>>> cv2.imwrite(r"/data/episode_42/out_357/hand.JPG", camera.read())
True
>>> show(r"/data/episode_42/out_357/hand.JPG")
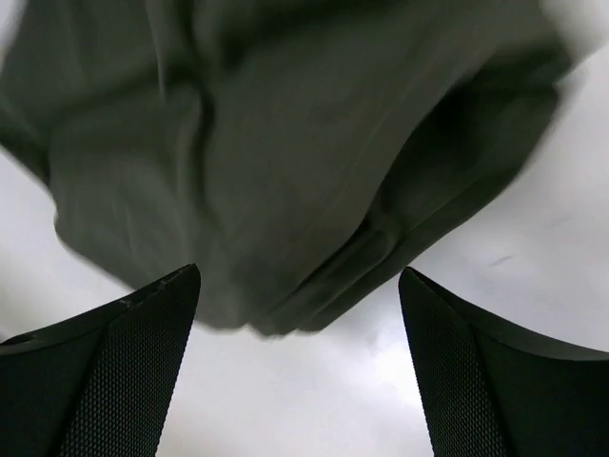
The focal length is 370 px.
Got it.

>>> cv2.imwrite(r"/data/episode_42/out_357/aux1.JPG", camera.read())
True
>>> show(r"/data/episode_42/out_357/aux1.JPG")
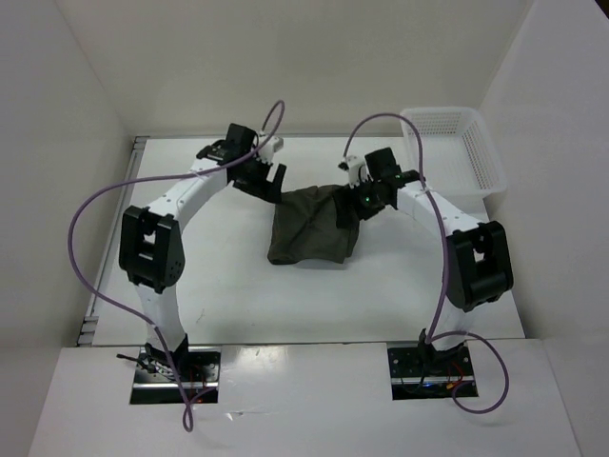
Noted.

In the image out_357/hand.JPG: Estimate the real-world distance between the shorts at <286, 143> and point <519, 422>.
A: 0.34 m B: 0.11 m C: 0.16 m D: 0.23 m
C

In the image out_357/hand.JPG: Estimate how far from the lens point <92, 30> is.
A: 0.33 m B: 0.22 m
B

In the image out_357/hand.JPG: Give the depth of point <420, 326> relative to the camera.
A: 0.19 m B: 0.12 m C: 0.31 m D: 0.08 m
B

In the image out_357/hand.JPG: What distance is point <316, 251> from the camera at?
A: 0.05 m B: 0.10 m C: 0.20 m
C

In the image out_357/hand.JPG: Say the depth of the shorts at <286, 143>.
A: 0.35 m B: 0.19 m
B

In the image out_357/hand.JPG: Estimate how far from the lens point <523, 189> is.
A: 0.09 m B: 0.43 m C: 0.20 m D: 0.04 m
C

